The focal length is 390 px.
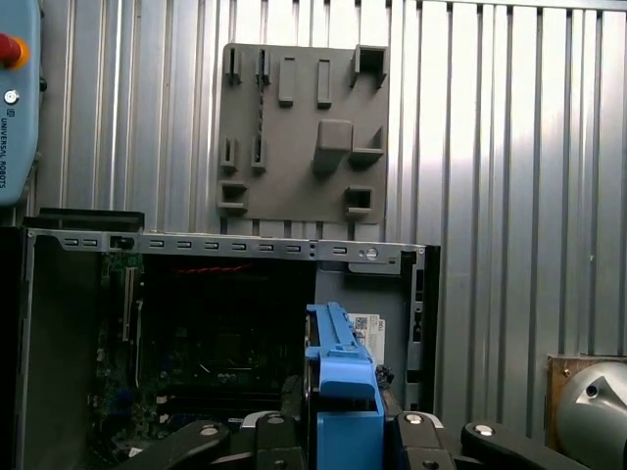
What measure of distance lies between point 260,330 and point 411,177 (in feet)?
0.88

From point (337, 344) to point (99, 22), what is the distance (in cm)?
53.3

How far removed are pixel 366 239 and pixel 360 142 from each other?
12.0 cm

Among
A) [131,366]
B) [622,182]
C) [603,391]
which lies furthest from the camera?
[622,182]

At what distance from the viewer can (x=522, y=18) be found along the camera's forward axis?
1.638ft

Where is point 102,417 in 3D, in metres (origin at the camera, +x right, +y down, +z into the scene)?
(-0.248, 0.209, 0.450)

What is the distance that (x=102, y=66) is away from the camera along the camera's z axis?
18.88 inches

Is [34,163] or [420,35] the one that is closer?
[34,163]

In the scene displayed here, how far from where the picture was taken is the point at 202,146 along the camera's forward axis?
481mm

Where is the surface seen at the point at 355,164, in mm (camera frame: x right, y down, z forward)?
(51, -92, 481)

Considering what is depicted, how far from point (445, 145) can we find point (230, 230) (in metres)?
0.29

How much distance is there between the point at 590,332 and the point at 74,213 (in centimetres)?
61.0

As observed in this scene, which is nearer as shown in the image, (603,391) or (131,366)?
(131,366)

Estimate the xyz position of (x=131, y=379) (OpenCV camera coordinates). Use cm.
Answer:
(-18.6, 14.3, 39.4)

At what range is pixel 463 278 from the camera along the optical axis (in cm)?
49.1

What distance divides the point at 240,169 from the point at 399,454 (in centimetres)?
41.5

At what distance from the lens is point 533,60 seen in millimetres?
499

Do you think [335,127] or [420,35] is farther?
[420,35]

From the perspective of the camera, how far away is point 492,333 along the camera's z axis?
49.2 centimetres

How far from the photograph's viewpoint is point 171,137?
1.577 ft

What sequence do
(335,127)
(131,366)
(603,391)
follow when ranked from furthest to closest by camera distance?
(603,391) → (131,366) → (335,127)

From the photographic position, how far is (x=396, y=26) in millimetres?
494

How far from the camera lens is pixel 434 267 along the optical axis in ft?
1.05
